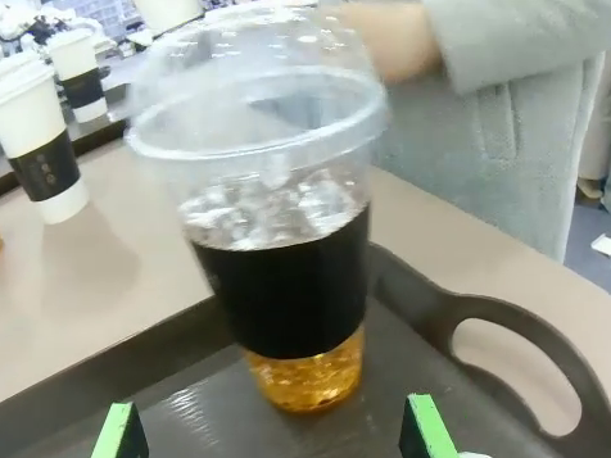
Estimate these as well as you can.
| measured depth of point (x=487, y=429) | 196 millimeters |
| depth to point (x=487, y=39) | 298 millimeters |
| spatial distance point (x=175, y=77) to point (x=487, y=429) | 200 millimeters |
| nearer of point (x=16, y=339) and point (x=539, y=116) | point (x=16, y=339) |
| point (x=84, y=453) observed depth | 219 millimeters |
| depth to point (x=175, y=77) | 140 millimeters |
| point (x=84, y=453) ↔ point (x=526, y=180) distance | 436 millimeters |
